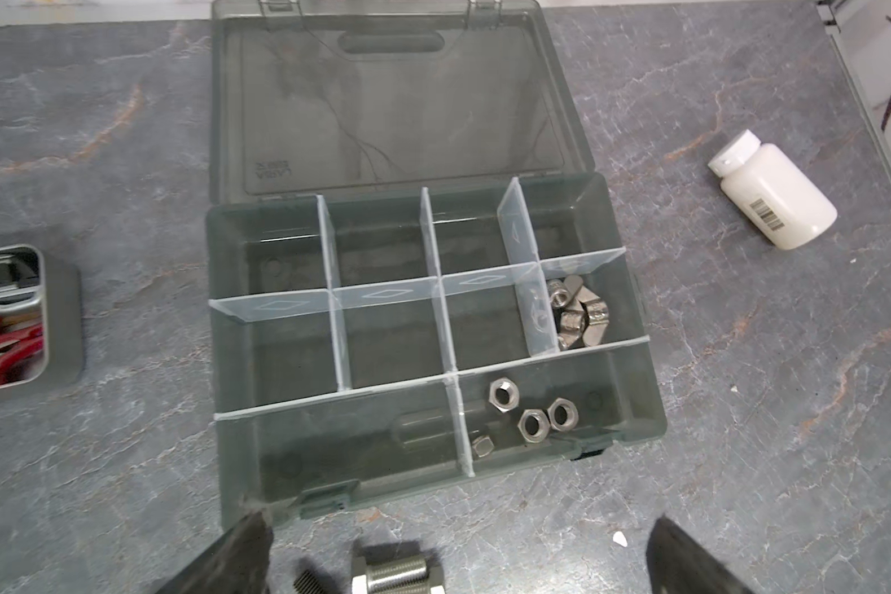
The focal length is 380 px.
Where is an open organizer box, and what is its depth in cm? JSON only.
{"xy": [314, 453], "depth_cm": 27.4}
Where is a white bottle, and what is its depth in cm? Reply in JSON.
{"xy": [776, 190], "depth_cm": 33.7}
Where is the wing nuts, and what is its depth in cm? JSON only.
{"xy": [574, 315], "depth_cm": 30.6}
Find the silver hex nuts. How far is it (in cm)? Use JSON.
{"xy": [531, 417], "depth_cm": 29.9}
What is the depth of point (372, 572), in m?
0.252
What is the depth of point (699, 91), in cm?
39.9
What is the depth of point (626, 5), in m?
0.407
